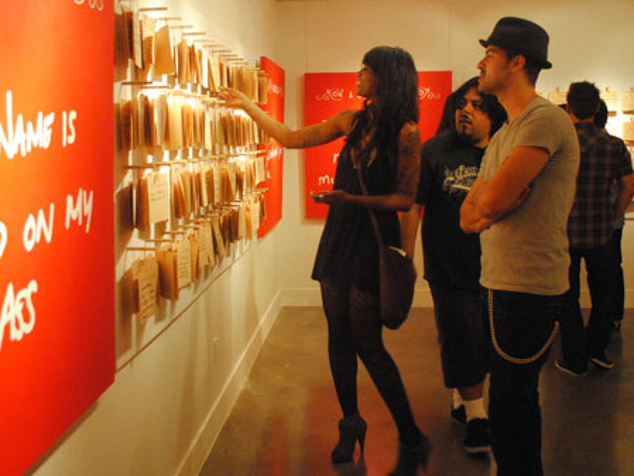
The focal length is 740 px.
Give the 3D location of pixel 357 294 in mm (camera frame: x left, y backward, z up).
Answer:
(-162, -2970, -224)

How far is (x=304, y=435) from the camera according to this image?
3480 millimetres

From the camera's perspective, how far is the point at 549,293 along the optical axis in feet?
7.18

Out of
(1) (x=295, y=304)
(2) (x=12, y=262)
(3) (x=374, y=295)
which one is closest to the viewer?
(2) (x=12, y=262)

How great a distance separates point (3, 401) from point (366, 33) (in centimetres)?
545

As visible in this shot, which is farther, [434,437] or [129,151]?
[434,437]

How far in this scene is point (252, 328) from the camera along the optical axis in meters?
4.66

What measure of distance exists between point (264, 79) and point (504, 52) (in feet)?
7.93

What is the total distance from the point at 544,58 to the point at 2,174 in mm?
1617

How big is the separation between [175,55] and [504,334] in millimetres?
1379

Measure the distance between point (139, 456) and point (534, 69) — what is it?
1677 mm

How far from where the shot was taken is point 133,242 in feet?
7.03

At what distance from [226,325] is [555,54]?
4086mm

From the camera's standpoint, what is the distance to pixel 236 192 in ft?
11.8

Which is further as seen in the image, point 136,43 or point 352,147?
point 352,147

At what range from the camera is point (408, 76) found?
2.92 meters

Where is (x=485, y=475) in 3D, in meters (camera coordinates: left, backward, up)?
(-0.68, -3.07, -0.96)

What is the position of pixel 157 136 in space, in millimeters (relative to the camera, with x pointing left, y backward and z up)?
(484, -2229, 309)

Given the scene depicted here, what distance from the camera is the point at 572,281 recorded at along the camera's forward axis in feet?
15.6

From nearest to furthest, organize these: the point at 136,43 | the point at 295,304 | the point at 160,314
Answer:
the point at 136,43 < the point at 160,314 < the point at 295,304

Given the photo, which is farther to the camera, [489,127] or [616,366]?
[616,366]

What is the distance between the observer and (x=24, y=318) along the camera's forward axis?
137 centimetres

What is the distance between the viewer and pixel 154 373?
2420mm
